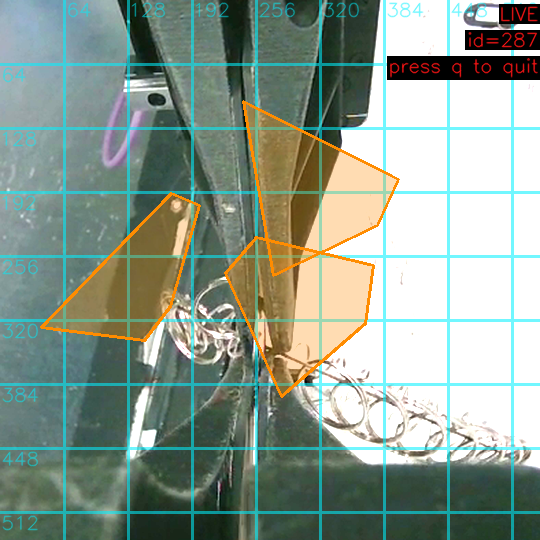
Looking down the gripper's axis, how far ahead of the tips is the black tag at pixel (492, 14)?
39.5 centimeters
